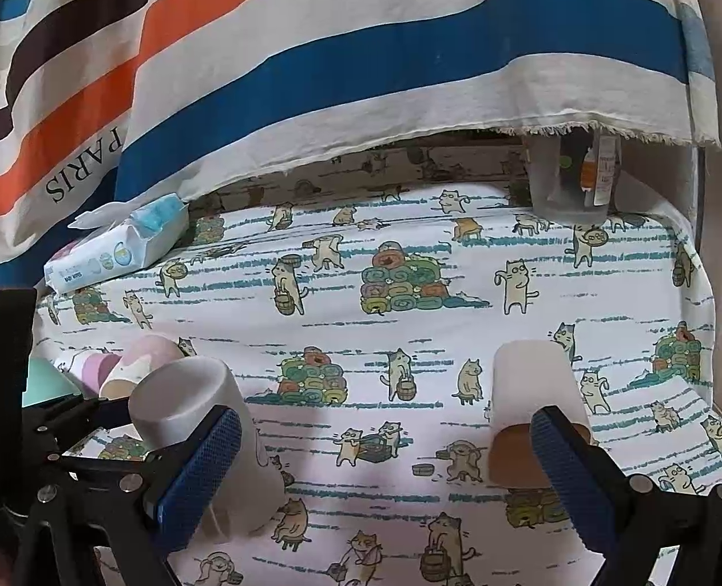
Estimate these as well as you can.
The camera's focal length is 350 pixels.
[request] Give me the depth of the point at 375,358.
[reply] 327 millimeters
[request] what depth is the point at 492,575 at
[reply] 145 millimeters
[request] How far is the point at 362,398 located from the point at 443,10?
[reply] 368 millimeters
